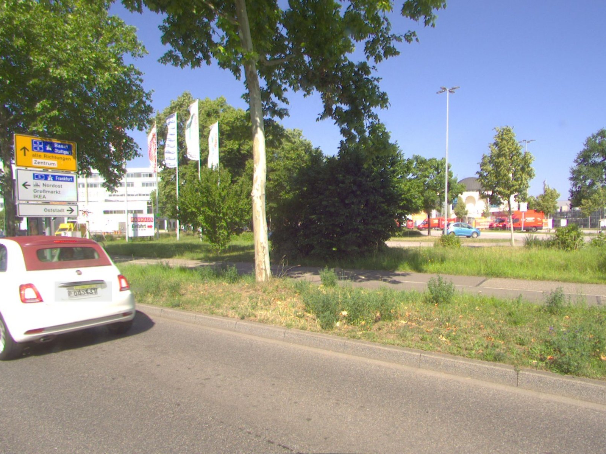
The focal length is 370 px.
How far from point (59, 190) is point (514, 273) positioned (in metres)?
16.7

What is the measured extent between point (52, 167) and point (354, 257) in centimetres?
1227

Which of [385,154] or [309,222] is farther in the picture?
[309,222]

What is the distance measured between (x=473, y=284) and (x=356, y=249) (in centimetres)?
542

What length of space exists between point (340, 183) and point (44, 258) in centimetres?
1055

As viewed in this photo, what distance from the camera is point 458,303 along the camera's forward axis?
23.7 feet

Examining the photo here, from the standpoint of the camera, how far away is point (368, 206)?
50.3 ft

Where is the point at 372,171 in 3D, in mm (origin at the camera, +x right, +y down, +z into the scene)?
(2716, -2064, 14269)

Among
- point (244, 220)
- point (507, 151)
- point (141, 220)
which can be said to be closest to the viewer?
point (507, 151)

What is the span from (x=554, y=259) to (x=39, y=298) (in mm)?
12737

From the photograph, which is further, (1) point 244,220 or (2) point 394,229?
(1) point 244,220

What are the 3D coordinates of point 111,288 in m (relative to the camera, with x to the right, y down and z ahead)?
(-2.67, 0.83, 5.37)

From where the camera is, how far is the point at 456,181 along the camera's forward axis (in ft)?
118

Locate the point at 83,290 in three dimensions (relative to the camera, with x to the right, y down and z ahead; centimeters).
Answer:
(-285, 80, 502)

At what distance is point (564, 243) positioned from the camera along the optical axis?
585 inches

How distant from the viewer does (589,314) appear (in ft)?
19.4

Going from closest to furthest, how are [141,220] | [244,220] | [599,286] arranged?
1. [599,286]
2. [244,220]
3. [141,220]

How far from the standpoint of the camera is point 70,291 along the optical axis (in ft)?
16.2

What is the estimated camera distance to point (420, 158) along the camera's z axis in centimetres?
3494

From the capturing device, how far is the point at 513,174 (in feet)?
62.7

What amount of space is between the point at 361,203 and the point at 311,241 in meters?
2.70

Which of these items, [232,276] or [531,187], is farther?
[531,187]

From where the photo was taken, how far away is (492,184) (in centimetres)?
1859
